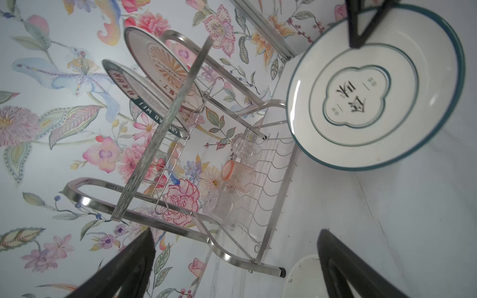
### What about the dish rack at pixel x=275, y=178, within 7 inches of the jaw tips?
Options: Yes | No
No

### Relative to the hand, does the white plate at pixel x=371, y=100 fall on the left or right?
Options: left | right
right

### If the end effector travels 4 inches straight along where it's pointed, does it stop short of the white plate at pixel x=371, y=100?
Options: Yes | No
Yes

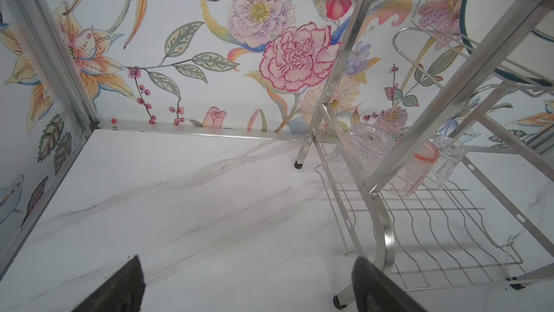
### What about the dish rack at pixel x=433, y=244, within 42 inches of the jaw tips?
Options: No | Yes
Yes

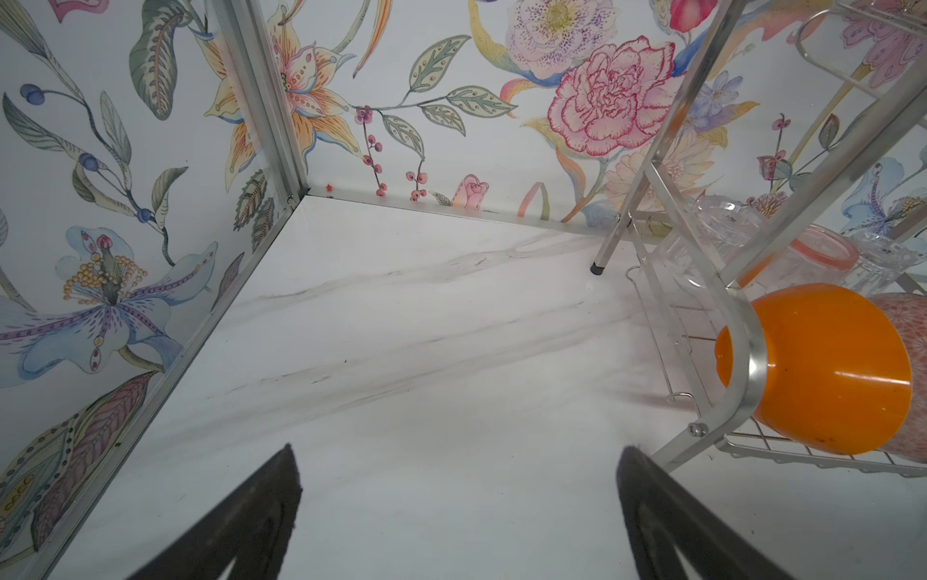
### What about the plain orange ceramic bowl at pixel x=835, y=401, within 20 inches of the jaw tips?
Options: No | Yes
Yes

